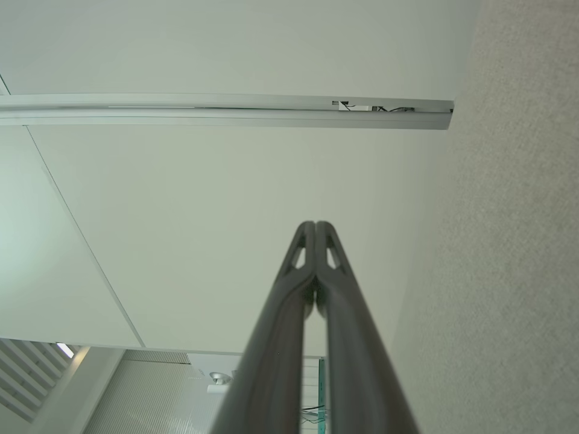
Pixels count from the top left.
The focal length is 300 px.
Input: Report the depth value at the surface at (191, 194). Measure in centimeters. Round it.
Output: 80 centimeters.
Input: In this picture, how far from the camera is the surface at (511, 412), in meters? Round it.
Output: 0.20 meters.
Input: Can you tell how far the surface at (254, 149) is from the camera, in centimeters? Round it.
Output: 71 centimeters.
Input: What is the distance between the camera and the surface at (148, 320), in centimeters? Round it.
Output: 114 centimeters or so.
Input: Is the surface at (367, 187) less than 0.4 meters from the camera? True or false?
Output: false
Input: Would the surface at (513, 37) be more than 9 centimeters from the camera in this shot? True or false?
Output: true
